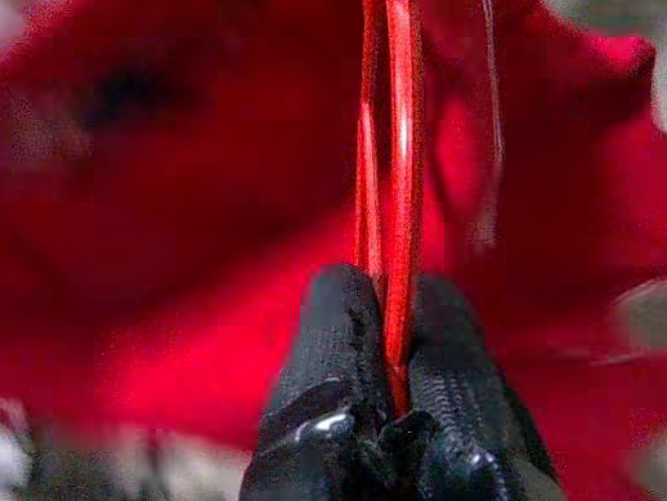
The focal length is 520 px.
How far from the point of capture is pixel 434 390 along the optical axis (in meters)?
0.063

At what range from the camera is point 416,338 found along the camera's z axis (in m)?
0.070

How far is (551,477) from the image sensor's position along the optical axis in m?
0.058

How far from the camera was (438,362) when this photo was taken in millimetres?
66

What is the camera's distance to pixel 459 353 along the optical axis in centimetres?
6.7

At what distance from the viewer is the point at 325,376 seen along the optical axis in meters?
0.062

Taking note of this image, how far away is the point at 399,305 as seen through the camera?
0.227 feet

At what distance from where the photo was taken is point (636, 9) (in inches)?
35.71

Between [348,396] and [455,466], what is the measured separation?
0.046ft

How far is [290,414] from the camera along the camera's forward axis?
0.198ft

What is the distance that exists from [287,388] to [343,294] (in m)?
0.017

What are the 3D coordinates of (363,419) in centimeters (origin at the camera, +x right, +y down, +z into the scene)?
(0.3, 1.9, 5.8)

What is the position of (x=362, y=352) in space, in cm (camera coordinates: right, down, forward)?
(0.4, 1.3, 6.5)

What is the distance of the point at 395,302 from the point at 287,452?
24 millimetres

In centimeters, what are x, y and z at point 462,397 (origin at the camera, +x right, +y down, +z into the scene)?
(1.5, 1.7, 6.1)
